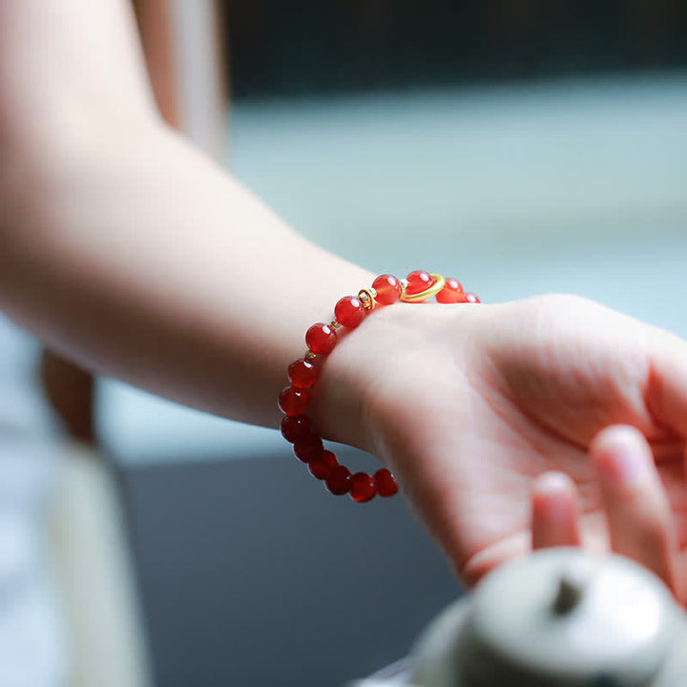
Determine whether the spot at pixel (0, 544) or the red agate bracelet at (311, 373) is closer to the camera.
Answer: Closer: the red agate bracelet at (311, 373)
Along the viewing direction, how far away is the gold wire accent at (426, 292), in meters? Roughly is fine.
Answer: 0.45 meters from the camera.
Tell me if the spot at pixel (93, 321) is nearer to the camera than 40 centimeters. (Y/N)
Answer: N
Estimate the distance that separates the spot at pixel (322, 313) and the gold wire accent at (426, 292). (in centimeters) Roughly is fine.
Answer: It's about 3 centimeters.
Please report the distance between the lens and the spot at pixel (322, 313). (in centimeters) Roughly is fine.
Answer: Roughly 45 centimeters from the viewpoint.
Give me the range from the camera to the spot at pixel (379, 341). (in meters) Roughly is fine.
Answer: Somewhere near 0.43 meters.
